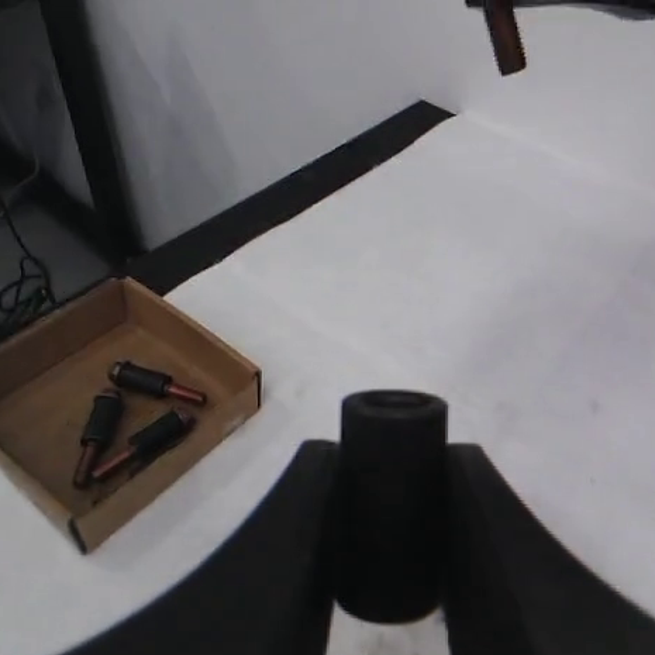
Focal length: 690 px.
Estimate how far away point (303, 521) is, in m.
0.088
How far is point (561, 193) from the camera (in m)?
0.742
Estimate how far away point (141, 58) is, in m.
1.266
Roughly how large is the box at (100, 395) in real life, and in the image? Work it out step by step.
Physical size ≈ 15.7 cm
Edge pixels: (7, 475), (190, 319)
Size in pixels = sqrt((190 - 7)^2 + (475 - 319)^2) = 240 px
